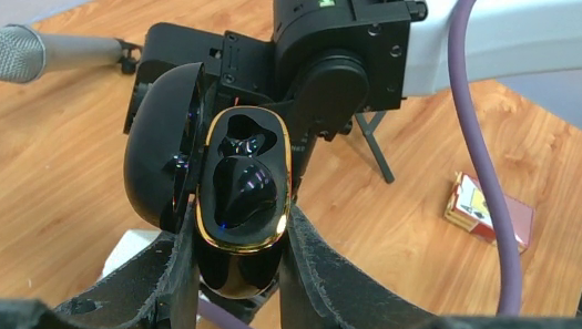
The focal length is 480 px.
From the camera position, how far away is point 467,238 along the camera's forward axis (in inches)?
21.75

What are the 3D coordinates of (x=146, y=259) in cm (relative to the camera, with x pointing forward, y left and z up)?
(9.7, 3.0, -2.0)

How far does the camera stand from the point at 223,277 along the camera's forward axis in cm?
11.6

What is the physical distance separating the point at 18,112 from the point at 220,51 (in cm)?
33.9

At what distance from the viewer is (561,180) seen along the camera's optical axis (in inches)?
26.14

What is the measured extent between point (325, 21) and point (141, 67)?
0.099 m

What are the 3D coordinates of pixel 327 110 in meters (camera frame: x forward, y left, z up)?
(0.244, -0.018, 0.027)

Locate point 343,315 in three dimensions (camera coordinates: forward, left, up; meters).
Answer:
(0.074, -0.008, -0.023)

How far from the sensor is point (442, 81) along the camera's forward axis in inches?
10.04

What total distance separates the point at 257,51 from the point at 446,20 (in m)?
0.104

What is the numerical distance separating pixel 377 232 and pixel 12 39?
1.284 ft

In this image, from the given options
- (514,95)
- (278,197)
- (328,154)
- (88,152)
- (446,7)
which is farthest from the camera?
(514,95)

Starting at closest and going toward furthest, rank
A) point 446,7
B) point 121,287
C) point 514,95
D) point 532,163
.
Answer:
point 121,287, point 446,7, point 532,163, point 514,95

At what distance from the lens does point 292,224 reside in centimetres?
12.6

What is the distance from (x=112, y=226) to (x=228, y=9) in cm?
41.3

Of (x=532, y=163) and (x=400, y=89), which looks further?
(x=532, y=163)

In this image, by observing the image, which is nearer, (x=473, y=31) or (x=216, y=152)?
(x=216, y=152)

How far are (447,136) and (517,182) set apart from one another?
0.102m

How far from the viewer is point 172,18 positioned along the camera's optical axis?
2.198 feet

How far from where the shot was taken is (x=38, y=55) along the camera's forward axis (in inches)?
14.54

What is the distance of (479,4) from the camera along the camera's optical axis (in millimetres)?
231

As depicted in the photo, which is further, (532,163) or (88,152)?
(532,163)

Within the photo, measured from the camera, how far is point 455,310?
0.487 meters
